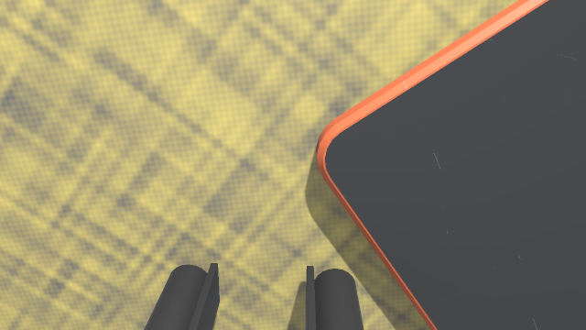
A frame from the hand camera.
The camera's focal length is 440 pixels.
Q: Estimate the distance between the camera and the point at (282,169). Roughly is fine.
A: I'd say 123 millimeters.
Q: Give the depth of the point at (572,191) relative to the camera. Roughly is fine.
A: Approximately 116 millimeters.
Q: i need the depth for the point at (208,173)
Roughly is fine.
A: The point at (208,173) sits about 123 millimeters away.
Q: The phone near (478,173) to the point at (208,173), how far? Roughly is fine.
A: Roughly 72 millimeters.
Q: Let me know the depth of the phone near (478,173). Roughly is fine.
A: Looks like 114 millimeters.
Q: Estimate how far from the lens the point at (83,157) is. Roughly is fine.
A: Roughly 121 millimeters from the viewpoint.
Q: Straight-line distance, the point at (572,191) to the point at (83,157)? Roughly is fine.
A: That's roughly 132 millimeters.
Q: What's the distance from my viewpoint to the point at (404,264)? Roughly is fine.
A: Roughly 124 millimeters from the viewpoint.
